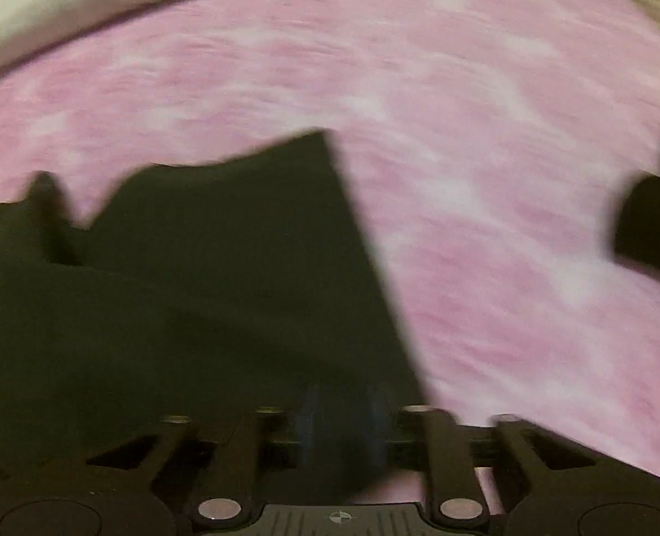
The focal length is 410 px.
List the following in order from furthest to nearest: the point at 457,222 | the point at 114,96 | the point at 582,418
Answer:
the point at 114,96
the point at 457,222
the point at 582,418

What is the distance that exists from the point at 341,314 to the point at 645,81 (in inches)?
20.82

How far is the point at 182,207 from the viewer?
0.321 meters

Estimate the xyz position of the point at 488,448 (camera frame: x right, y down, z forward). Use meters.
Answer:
(0.035, 0.039, 0.081)

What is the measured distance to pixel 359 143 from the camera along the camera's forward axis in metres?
0.363

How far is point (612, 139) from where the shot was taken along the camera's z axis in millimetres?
361

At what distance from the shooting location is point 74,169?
1.231 ft

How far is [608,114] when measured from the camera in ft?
1.240

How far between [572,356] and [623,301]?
76 mm

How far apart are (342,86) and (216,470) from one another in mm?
400

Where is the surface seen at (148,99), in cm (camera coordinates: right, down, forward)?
(-20.2, -19.2, 41.1)

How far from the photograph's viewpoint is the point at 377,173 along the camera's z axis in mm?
346

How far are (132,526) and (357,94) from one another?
1.339 feet

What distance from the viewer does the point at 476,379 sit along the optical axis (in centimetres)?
25.9

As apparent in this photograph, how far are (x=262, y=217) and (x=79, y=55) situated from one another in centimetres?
46.0

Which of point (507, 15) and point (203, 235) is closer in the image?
point (203, 235)

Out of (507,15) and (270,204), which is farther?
(507,15)

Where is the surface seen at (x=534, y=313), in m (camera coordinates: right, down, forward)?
(0.149, 0.031, 0.277)

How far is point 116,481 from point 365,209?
287 millimetres

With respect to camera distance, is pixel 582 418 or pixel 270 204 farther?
pixel 270 204

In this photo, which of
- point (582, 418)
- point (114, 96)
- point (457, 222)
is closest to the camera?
point (582, 418)

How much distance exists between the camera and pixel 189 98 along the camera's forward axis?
0.405m

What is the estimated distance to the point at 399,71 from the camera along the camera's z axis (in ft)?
1.331
